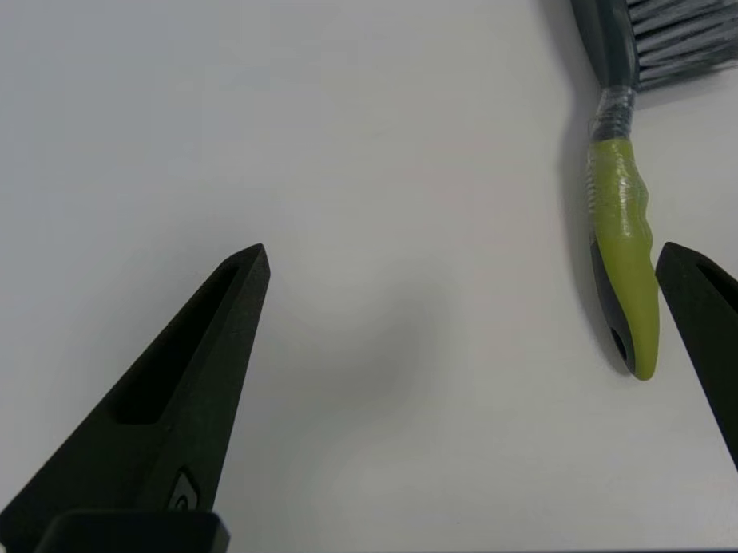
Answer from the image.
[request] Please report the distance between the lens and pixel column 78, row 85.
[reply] 35.8 cm
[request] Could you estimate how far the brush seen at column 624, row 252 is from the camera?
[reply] 22.6 cm
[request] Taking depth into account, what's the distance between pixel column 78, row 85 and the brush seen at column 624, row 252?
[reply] 35.0 cm
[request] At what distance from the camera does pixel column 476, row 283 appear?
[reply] 26.7 cm
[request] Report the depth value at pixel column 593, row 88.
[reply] 27.3 cm
